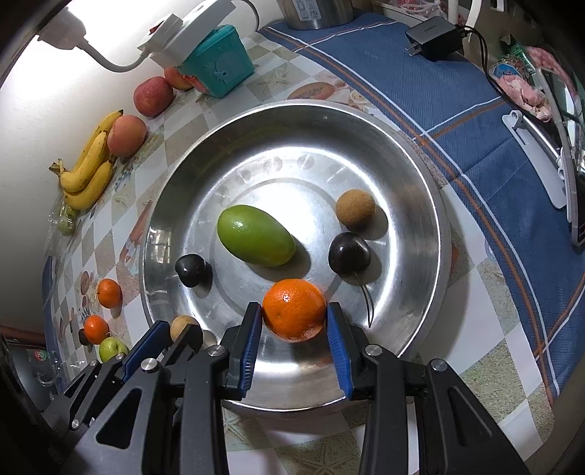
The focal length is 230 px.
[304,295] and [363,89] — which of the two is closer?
[304,295]

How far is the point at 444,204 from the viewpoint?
0.348 feet

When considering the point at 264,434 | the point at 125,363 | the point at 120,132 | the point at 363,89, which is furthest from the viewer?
the point at 120,132

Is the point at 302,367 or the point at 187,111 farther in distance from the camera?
the point at 187,111

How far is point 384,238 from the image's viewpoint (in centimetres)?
14.3

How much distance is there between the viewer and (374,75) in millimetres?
175

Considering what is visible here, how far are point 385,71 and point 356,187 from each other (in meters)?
0.165

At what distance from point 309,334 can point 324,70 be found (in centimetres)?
26.7

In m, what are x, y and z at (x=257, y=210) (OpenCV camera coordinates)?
(-0.022, -0.027, 0.145)

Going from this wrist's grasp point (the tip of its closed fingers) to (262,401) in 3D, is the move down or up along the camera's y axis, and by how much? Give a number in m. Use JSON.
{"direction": "down", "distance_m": 0.059}

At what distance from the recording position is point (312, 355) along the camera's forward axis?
0.465 ft

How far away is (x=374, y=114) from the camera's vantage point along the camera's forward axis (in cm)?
16.4

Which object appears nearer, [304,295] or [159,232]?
[304,295]

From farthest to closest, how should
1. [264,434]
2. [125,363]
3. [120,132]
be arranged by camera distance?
[120,132]
[264,434]
[125,363]

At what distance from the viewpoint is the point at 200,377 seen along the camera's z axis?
0.062 meters

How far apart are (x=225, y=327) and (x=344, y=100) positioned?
231 millimetres

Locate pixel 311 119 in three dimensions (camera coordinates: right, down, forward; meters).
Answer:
(0.016, -0.104, 0.156)

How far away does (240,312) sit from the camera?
0.166 m

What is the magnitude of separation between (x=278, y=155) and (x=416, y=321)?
16.3cm

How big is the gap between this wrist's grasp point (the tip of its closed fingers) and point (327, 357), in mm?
42

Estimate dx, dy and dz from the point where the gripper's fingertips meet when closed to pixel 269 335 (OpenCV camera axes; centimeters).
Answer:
(-1.7, 2.5, 2.6)

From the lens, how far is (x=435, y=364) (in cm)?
6.4

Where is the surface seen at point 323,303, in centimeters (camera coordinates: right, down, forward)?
(1.7, 2.8, 11.9)

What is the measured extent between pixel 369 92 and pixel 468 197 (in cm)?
13.6

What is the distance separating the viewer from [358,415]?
12.2cm

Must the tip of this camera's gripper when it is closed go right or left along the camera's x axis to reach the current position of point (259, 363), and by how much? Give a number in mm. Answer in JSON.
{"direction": "left", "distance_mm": 25}

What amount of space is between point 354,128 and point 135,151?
0.336 m
